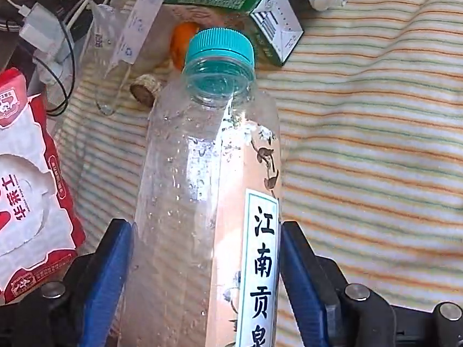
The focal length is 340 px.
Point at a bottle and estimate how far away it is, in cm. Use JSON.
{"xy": [198, 223], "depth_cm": 9.5}
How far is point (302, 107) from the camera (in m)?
0.23
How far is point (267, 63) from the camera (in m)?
0.26
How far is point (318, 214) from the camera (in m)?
0.18
